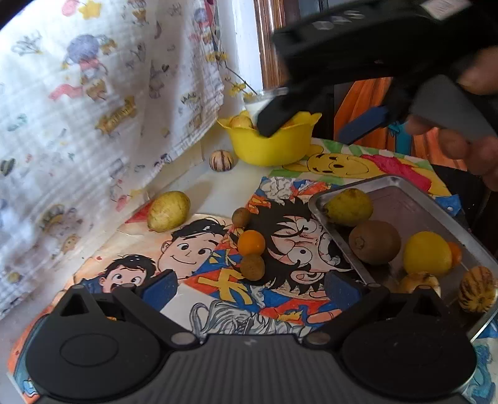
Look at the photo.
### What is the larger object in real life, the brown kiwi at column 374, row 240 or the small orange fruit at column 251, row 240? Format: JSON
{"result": "brown kiwi"}

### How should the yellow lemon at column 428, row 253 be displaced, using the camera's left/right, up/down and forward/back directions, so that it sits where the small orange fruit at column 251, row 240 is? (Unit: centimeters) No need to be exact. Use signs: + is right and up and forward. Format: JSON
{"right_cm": -18, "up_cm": 1, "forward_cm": 8}

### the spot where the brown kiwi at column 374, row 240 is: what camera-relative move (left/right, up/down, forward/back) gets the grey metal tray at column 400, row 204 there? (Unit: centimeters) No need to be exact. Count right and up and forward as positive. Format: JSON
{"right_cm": -11, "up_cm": -5, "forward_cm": -10}

